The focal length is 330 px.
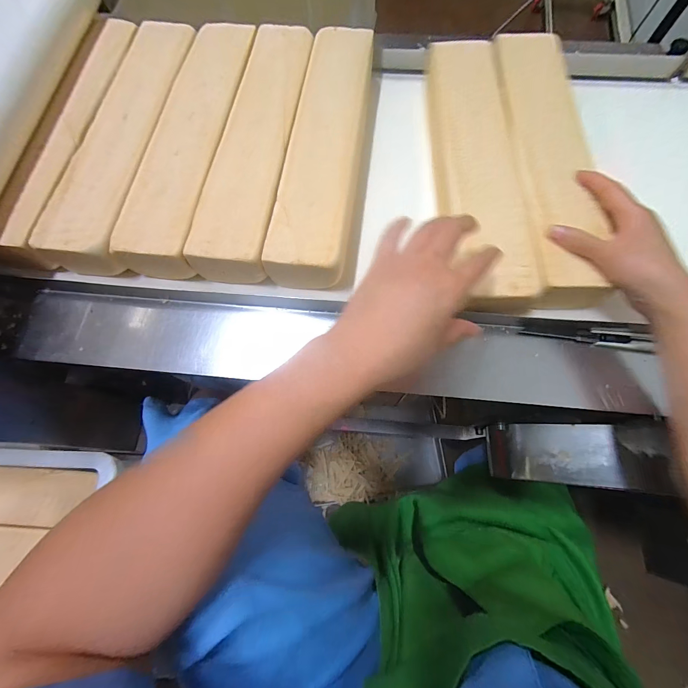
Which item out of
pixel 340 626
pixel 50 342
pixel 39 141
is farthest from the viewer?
pixel 39 141

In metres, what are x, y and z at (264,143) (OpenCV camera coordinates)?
(-0.090, -0.225, 0.371)

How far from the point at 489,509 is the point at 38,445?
0.674 m

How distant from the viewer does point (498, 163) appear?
1.177ft

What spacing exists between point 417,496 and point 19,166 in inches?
26.45

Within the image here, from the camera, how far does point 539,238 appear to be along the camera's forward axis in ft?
1.058

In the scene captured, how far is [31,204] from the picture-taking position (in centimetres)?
34.8

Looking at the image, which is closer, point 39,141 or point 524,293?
point 524,293

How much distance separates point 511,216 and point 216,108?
356 mm

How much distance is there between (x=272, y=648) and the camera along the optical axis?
0.220 metres

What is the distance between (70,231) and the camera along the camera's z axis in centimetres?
33.4

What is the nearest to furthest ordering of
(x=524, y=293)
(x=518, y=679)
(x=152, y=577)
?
(x=152, y=577) → (x=518, y=679) → (x=524, y=293)

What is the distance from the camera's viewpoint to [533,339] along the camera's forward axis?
34.5 cm

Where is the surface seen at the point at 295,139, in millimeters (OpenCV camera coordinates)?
(-55, -231, 373)

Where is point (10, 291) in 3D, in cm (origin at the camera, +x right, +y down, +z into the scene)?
(-38.6, -6.1, 38.2)

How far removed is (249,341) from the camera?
1.175 ft

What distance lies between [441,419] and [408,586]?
874mm

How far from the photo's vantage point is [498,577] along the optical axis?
41.9 cm

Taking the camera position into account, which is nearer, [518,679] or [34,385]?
[518,679]

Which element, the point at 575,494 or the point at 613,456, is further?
the point at 575,494

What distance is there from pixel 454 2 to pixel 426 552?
2.825 metres

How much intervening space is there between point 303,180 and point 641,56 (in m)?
0.518

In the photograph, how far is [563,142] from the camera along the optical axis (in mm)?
363
